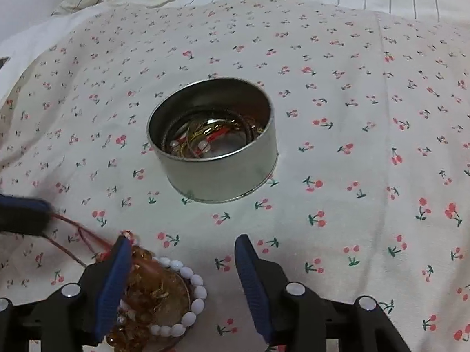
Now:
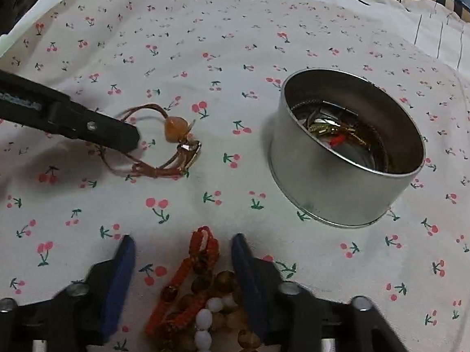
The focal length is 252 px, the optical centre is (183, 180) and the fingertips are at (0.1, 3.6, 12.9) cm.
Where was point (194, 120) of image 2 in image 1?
[117, 150]
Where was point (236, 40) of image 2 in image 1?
[150, 72]
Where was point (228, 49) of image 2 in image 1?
[144, 83]
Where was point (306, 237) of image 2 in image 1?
[186, 216]
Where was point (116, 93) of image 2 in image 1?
[75, 141]
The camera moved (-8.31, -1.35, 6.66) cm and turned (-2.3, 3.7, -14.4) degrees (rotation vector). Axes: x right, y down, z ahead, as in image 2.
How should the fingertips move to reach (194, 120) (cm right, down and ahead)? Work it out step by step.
In image 1: (117, 150)
Lens distortion: small
Corrected for the turn = (117, 150) rotated by (2.3, -3.7, 14.4) degrees = (110, 121)
Disparity in x = 110 - 194 = -84 px
Pixels from centre = 110 - 183 = -73 px
Depth = (focal length * move right - pixels from centre * move ahead) / disparity = (252 * (-8.31) - (-73) * 6.66) / (-84) = (-2094.12 - (-486.18)) / (-84) = -1607.94 / (-84) = 19.1 cm
Right of the camera = (x - centre x) * depth / focal length = (194 - 183) * 19.1 / 252 = 0.8 cm
Down from the camera = (y - centre y) * depth / focal length = (120 - 180) * 19.1 / 252 = -4.5 cm
Offset = (right, down, depth) - fingertips = (0.8, -4.5, 19.1) - (0.1, 3.6, 12.9) = (0.7, -8.1, 6.2) cm
Between the fingers? no
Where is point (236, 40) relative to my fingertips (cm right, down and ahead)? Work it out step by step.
In image 1: (150, 72)
Lens distortion: too large to triangulate
Depth ≈ 24.6 cm
Right of the camera ≈ 5.9 cm
Down from the camera ≈ -15.8 cm
Offset = (right, down, depth) - fingertips = (5.9, -15.8, 24.6) - (0.1, 3.6, 12.9) = (5.8, -19.4, 11.7) cm
Between the fingers? no
